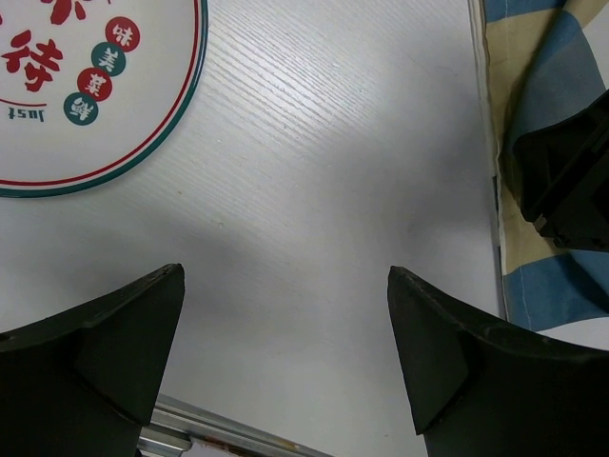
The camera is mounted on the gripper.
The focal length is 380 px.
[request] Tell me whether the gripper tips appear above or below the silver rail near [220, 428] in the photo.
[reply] Above.
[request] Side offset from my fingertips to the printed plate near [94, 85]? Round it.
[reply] Left by 11 centimeters.
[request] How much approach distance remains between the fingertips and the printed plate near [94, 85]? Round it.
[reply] 12 centimeters.
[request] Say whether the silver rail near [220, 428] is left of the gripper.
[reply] Yes.
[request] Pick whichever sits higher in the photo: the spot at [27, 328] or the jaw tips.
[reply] The jaw tips.
